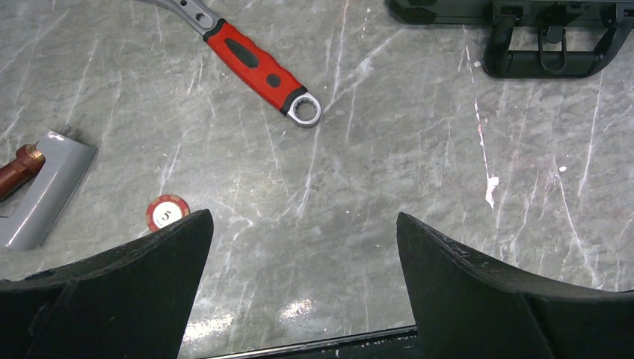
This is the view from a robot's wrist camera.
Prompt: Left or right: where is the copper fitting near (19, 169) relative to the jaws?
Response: left

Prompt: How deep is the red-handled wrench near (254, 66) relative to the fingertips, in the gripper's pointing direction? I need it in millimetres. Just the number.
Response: 195

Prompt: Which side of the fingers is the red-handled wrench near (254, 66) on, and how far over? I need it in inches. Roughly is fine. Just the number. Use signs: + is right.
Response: -2

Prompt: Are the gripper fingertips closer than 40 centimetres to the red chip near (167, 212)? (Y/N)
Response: Y

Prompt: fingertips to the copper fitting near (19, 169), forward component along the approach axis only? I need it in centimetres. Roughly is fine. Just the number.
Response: 10

